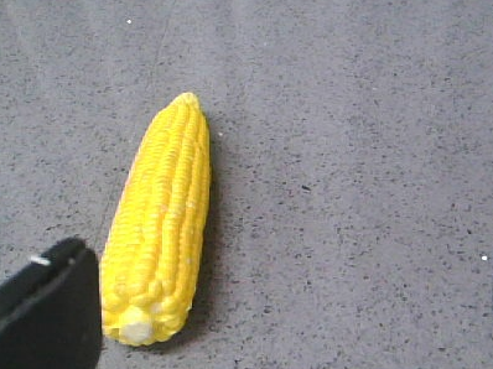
- Along the gripper's pointing direction, would the corn lie beyond a 30 cm advance?
- no
- how far sideways is the corn from the tool tip
Tell me briefly.
- Taken left-right from the claw, the corn is located 6.8 cm left.
